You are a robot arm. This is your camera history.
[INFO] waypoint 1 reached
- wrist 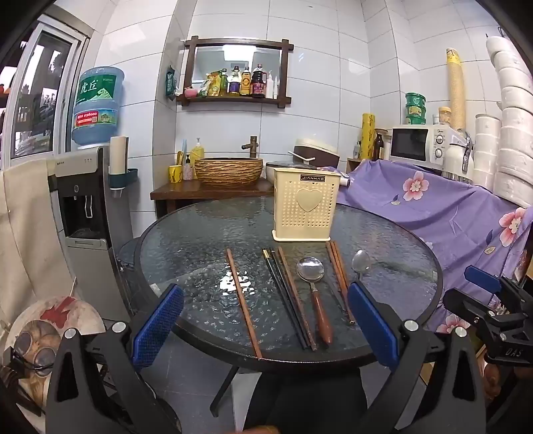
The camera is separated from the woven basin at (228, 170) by 0.963 metres.
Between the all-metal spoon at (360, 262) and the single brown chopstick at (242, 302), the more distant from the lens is the all-metal spoon.
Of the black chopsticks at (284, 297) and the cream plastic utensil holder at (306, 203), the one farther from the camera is the cream plastic utensil holder.
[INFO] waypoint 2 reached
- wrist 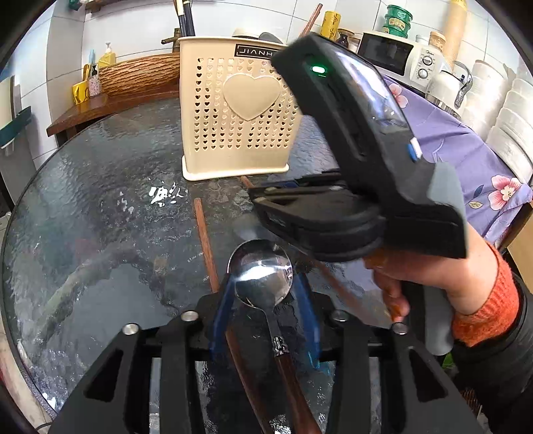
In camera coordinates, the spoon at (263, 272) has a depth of 0.134 metres.
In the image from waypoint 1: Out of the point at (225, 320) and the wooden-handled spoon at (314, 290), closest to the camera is the point at (225, 320).
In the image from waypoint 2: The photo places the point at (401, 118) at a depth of 0.077 metres.
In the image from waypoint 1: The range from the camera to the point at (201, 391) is 0.610 metres.
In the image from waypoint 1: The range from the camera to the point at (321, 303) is 0.267 metres.
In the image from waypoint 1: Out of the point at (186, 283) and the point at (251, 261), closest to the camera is the point at (186, 283).
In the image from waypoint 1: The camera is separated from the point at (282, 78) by 1.168 metres.
